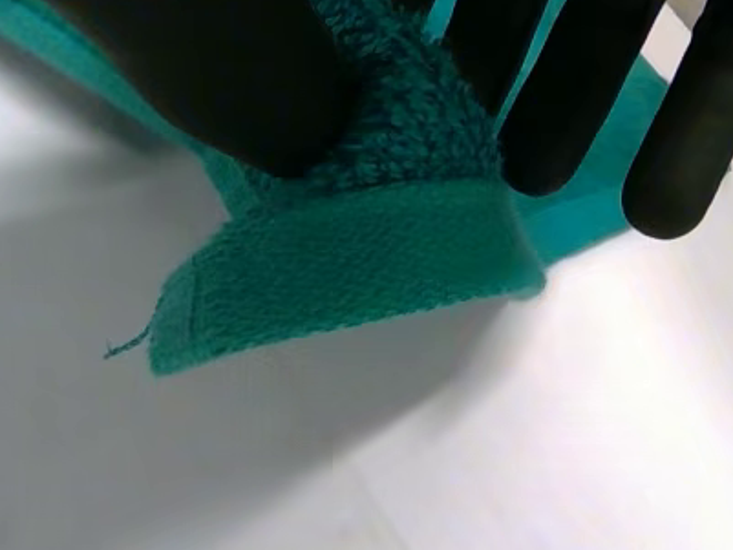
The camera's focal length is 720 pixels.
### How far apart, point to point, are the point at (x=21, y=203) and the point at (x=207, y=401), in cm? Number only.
5.1

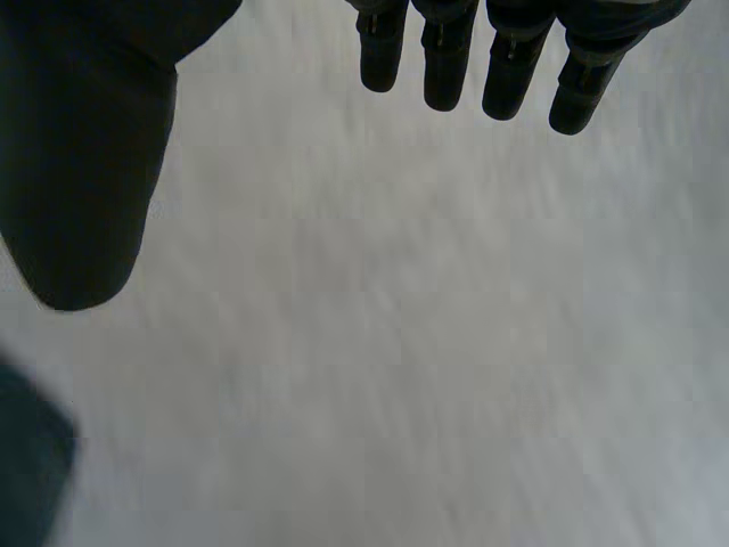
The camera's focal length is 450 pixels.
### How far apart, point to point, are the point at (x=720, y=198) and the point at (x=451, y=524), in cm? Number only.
83.1

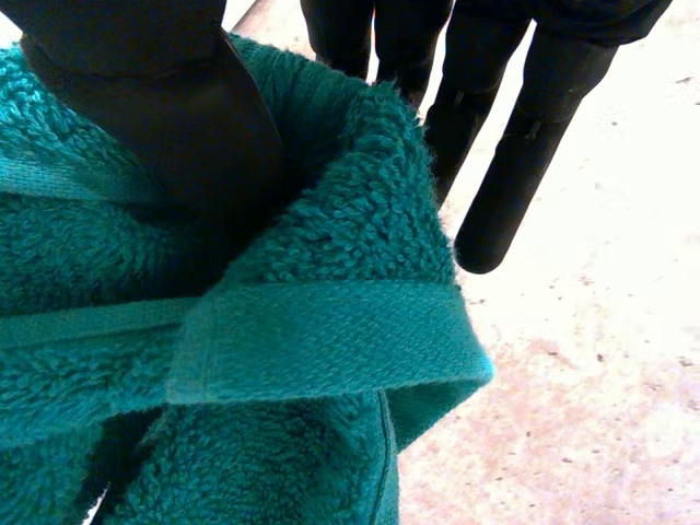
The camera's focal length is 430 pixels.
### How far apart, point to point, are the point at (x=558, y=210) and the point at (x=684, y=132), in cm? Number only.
24.0

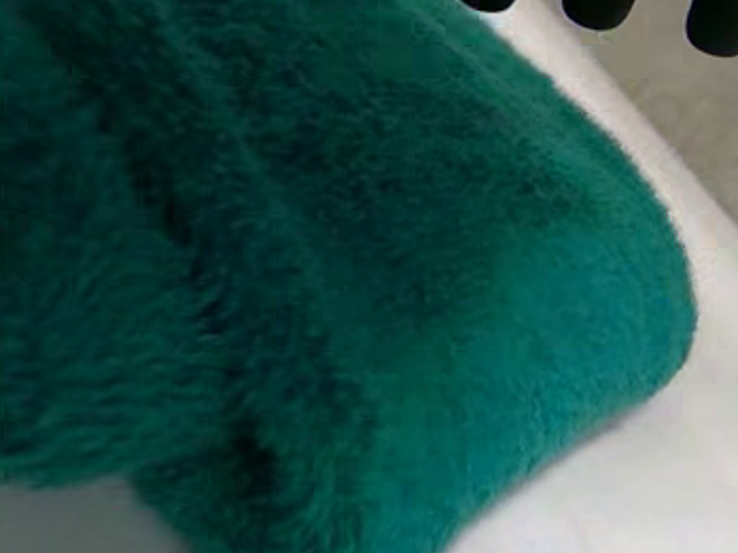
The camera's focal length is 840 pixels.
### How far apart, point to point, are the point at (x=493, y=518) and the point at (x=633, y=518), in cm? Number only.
5.5

